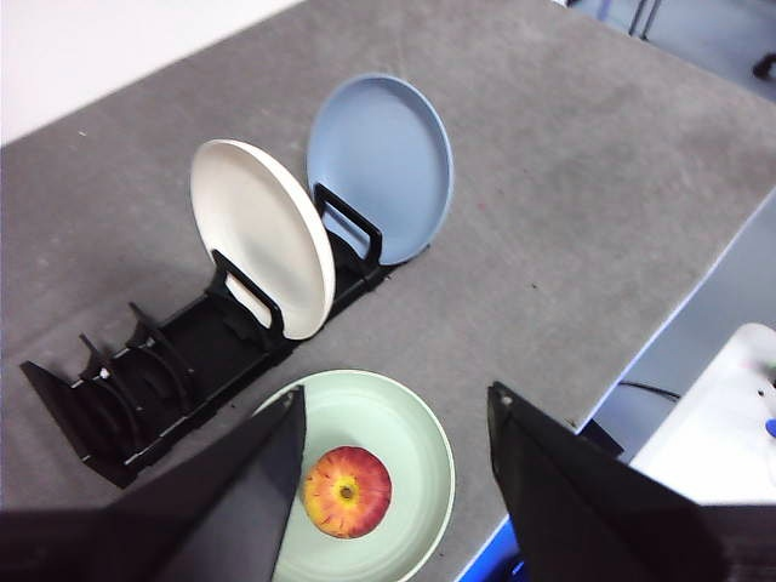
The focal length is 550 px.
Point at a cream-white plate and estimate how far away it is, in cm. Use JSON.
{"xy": [261, 237], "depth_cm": 55.0}
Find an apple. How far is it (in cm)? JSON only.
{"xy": [348, 491], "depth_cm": 42.9}
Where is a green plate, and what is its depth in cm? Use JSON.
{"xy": [406, 424], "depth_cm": 52.4}
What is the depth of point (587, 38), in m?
0.891
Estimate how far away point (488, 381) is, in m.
0.557
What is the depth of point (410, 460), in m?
0.506
